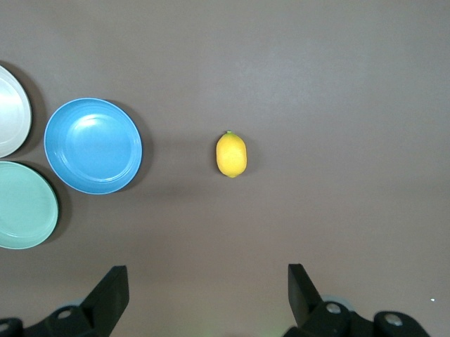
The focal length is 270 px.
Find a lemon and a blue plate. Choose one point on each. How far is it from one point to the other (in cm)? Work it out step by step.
Lemon: at (230, 149), depth ≈ 51.9 cm
Blue plate: at (93, 145), depth ≈ 56.7 cm
Difference across the image ≈ 28.6 cm
Depth difference = 56.7 − 51.9 = 4.8 cm
Total distance = √(difference across the image² + depth difference²) = √(28.6² + 4.8²) = 29.0 cm
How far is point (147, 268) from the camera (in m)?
0.63
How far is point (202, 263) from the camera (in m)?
0.63
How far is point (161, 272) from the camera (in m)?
0.63
